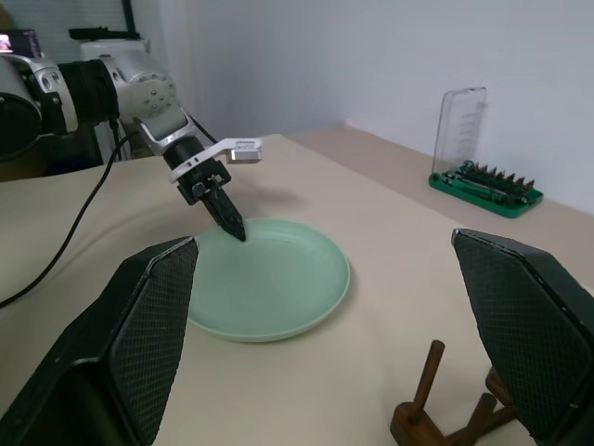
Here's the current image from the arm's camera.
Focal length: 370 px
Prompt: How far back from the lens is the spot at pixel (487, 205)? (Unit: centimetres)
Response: 55.9

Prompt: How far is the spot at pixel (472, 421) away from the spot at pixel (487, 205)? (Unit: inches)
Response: 15.5

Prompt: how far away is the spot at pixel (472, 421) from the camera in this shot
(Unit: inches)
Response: 9.7

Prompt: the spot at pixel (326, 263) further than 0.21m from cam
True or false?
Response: true

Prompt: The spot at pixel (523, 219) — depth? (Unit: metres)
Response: 0.538

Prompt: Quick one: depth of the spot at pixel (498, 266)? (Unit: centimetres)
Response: 8.0

